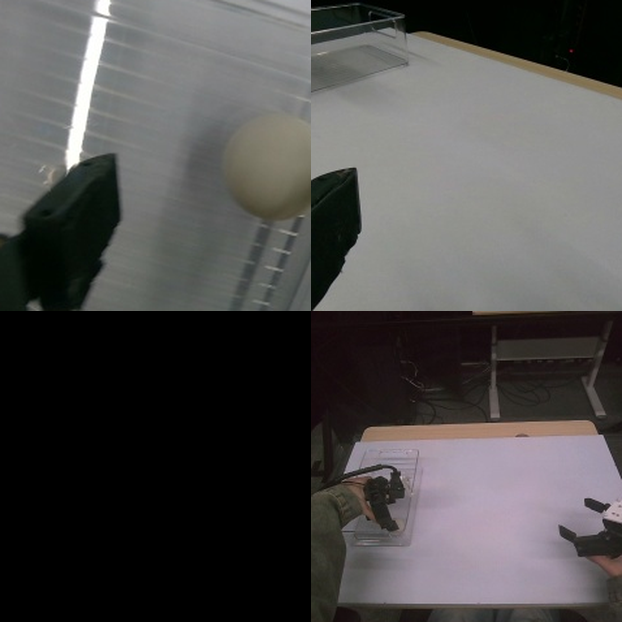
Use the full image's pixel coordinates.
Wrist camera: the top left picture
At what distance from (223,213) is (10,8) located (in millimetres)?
133

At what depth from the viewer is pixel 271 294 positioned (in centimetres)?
16.1

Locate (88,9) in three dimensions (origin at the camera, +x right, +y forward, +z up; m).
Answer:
(-0.028, 0.141, 0.063)

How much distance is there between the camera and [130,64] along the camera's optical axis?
14.3 centimetres

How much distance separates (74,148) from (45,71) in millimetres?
37

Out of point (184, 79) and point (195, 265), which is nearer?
point (184, 79)

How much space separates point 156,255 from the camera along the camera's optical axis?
0.545 feet

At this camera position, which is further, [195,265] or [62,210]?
[195,265]

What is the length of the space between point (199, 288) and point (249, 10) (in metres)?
0.14

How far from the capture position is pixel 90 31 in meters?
0.14

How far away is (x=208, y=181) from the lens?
0.493 ft

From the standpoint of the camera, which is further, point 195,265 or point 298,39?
point 195,265

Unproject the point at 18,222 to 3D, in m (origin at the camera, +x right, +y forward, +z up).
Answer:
(-0.069, 0.175, -0.034)

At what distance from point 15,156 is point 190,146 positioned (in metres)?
0.09

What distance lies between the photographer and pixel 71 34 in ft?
0.47

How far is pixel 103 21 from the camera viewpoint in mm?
140

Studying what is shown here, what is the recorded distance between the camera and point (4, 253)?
0.218 ft
